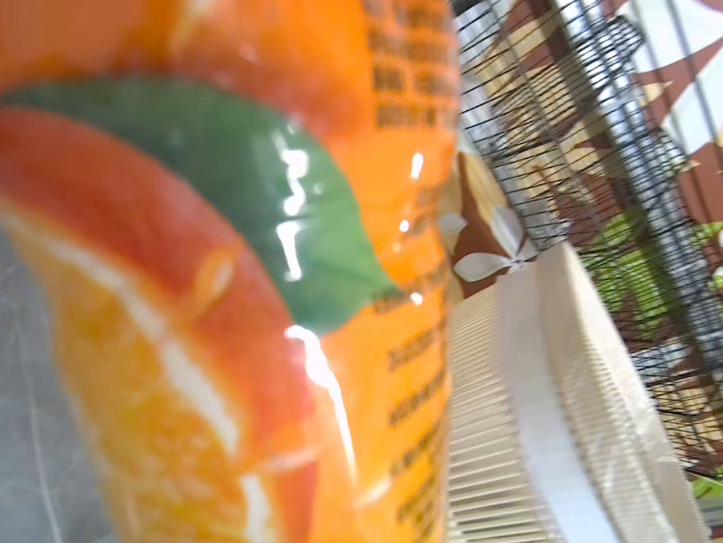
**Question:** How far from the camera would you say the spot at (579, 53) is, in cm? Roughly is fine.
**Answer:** 45 centimetres or so.

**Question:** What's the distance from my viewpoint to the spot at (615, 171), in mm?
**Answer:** 535 millimetres from the camera.

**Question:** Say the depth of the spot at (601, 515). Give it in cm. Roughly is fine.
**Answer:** Maybe 23 centimetres.

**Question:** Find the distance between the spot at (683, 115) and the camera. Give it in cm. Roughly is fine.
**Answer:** The depth is 50 centimetres.

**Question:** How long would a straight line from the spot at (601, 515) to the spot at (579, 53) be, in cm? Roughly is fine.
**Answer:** They're about 38 centimetres apart.

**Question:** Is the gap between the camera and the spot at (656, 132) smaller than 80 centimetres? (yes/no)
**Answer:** Yes

